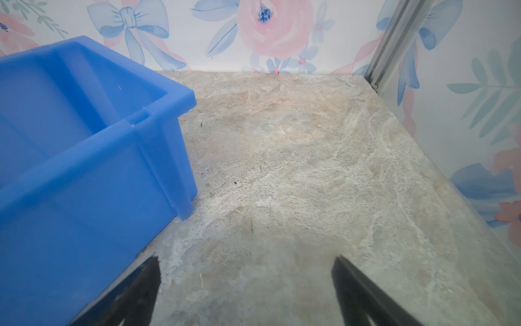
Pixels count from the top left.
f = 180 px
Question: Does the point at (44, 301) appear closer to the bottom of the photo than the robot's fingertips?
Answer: Yes.

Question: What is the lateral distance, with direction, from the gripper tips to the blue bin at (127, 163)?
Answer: It comes to 6.7 cm to the left.

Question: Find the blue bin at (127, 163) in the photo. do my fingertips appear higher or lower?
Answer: The fingertips are lower in the photo.

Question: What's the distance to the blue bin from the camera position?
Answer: 10.5 cm or so.

